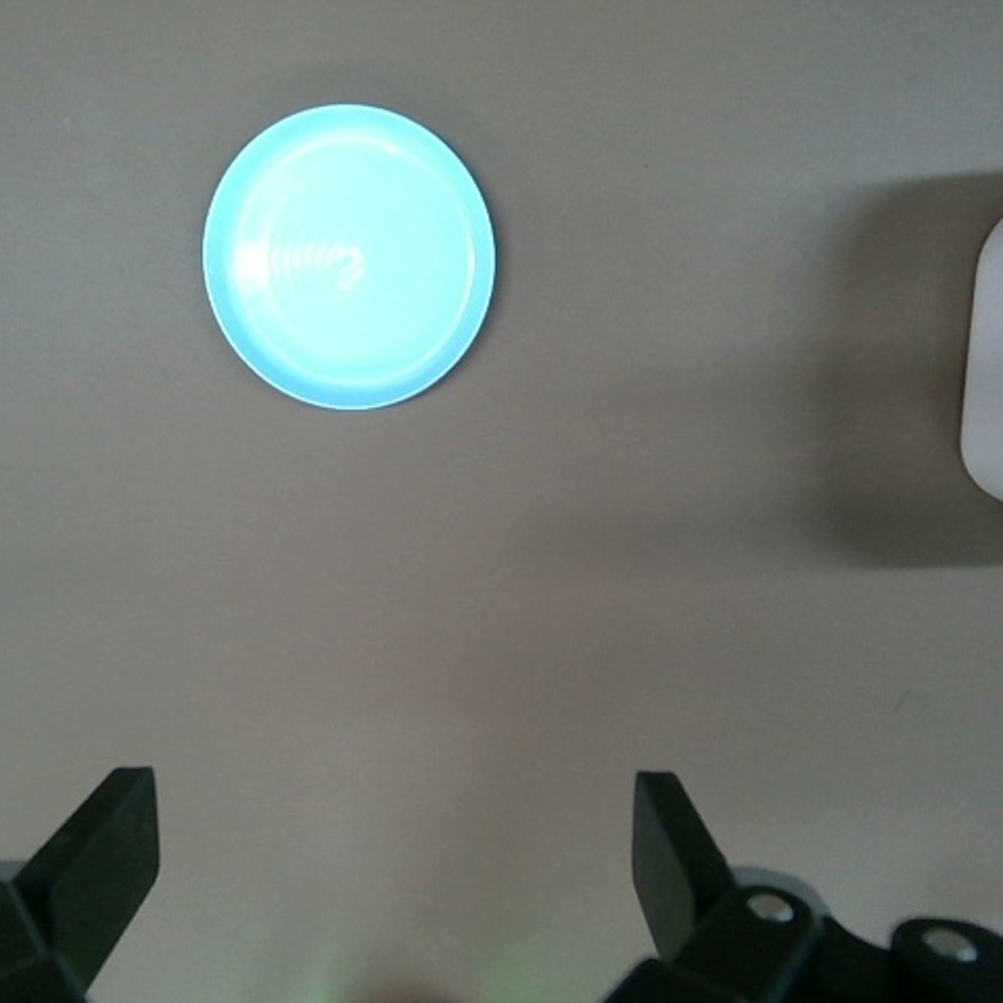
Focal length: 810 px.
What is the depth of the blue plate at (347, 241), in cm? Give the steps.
True span ≈ 18.6 cm
Edges: (348, 105), (348, 408)
Span in pixels = 408 - 105 = 303 px
Distance = focal length * true span / span in pixels = 810 * 18.6 / 303 = 49.7 cm
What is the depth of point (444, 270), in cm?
51.7
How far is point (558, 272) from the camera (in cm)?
52.6
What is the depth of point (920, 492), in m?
0.553
